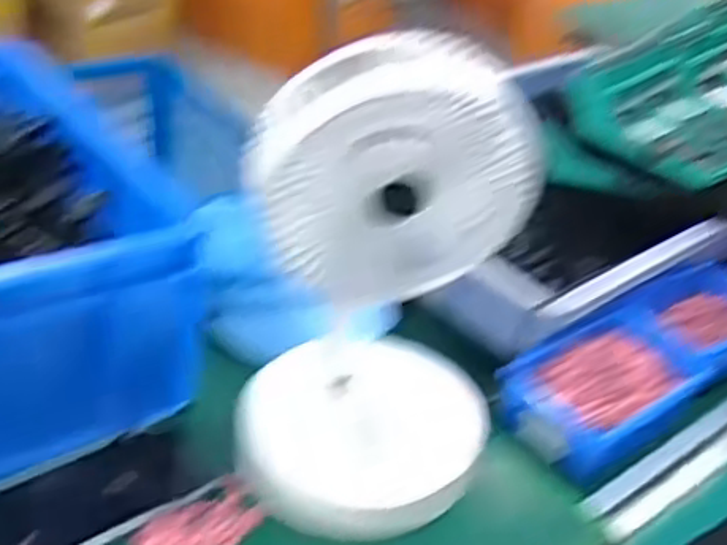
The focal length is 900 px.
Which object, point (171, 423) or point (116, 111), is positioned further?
point (116, 111)

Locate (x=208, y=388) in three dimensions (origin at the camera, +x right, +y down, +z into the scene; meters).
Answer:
(-0.116, 0.087, 0.671)

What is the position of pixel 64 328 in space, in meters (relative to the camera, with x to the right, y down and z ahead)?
(-0.182, 0.034, 0.545)

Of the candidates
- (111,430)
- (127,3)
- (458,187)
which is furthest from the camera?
(127,3)

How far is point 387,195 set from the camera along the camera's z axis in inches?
20.04

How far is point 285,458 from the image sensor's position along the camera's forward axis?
58.9 cm

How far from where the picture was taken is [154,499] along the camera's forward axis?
1.895 ft

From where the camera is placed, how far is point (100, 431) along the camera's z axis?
0.588 meters

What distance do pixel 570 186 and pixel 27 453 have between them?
584 mm

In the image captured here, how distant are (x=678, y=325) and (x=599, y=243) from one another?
15.7 cm

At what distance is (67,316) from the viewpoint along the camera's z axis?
0.542 metres

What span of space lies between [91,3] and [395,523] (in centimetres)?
223.5

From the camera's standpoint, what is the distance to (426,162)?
20.76 inches

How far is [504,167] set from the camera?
0.511 meters

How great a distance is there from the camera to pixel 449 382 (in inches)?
25.38

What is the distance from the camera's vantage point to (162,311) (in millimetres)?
576

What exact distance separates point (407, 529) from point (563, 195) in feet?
1.518

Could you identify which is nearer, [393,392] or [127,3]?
[393,392]

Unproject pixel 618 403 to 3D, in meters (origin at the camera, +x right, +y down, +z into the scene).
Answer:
(0.189, 0.097, 0.667)

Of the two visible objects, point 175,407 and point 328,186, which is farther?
point 175,407

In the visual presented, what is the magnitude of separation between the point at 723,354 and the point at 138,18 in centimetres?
216.4

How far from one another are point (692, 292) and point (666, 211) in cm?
12.1

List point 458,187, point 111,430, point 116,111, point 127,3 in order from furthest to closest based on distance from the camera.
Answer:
point 127,3
point 116,111
point 111,430
point 458,187
